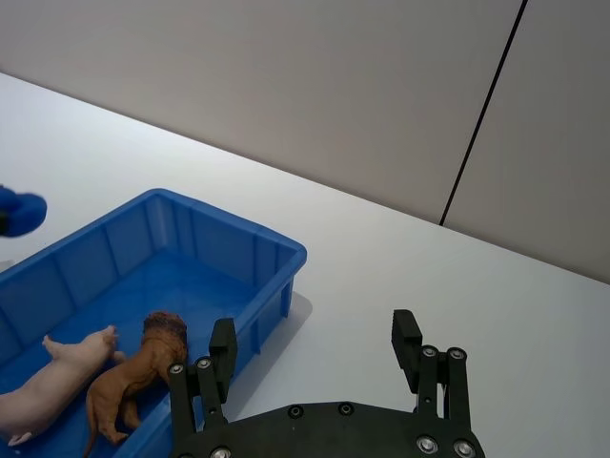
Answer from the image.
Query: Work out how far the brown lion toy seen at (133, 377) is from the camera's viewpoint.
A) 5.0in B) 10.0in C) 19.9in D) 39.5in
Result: B) 10.0in
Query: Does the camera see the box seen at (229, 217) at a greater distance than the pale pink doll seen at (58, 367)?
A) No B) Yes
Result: B) Yes
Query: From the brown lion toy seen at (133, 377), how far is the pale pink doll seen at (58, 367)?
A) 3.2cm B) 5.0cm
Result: B) 5.0cm
